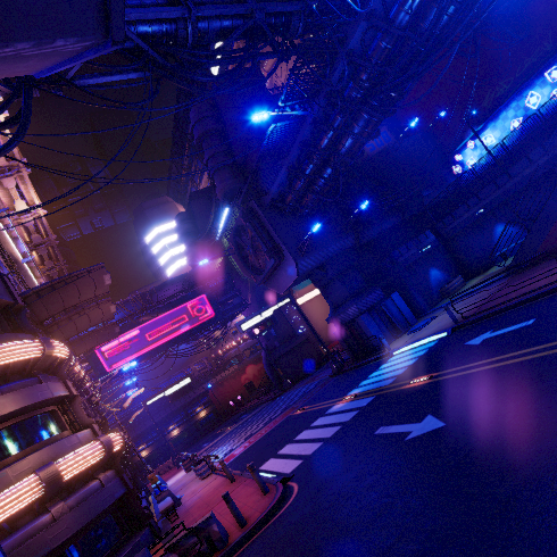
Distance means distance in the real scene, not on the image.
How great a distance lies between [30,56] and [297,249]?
64.9ft

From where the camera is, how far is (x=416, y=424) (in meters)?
9.42

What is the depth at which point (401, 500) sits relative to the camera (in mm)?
6531

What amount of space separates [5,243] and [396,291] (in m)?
23.9

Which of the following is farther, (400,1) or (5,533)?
(400,1)

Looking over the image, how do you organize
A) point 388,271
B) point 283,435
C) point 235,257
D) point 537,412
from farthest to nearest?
point 235,257 > point 388,271 > point 283,435 > point 537,412

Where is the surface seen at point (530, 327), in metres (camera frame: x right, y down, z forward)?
(7.95, 1.58, 10.90)

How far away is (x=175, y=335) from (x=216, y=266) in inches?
346

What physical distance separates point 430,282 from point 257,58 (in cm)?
2004

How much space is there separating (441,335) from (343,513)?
470 inches

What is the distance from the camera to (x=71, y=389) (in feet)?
51.4

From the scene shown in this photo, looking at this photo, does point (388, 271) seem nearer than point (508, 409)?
No

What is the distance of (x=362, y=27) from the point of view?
1470cm

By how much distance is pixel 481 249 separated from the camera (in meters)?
27.5

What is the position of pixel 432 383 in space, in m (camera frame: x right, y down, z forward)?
(5.23, 3.58, 11.74)

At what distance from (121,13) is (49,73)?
393 centimetres

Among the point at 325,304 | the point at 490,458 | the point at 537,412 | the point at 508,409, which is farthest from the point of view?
the point at 325,304

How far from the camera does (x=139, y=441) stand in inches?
2134

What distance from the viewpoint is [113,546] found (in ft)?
42.9

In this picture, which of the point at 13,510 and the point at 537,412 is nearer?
the point at 537,412

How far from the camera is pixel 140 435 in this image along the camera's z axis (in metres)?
53.9

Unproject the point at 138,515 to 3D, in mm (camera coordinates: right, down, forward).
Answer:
(-5911, 10075, 14888)

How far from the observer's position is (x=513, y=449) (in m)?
5.88
